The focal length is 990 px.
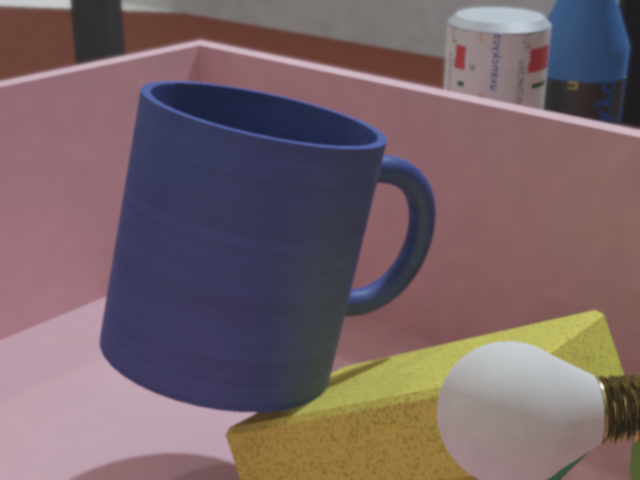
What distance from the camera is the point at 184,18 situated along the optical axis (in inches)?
195.42

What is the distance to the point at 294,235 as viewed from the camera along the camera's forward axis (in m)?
0.293

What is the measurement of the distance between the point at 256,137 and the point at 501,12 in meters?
0.280

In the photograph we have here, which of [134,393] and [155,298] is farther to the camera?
[134,393]

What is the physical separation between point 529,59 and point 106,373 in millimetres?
257

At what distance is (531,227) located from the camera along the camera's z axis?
40.8cm

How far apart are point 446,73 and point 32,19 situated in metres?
4.741

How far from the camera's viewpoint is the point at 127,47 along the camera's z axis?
170.51 inches

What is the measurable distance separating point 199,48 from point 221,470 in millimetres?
231

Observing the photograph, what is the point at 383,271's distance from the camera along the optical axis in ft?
1.539

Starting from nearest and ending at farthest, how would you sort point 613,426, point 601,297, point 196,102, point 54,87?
1. point 613,426
2. point 196,102
3. point 601,297
4. point 54,87

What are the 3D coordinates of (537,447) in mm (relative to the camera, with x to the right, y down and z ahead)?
(50, 48, 228)

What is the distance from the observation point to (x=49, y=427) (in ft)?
1.297

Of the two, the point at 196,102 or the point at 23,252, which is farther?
the point at 23,252

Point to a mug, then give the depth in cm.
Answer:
(248, 245), 29.0 cm

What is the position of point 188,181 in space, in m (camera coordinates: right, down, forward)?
(-0.038, -0.017, 0.289)

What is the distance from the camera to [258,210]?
0.287 m

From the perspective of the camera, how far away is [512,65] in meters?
0.497
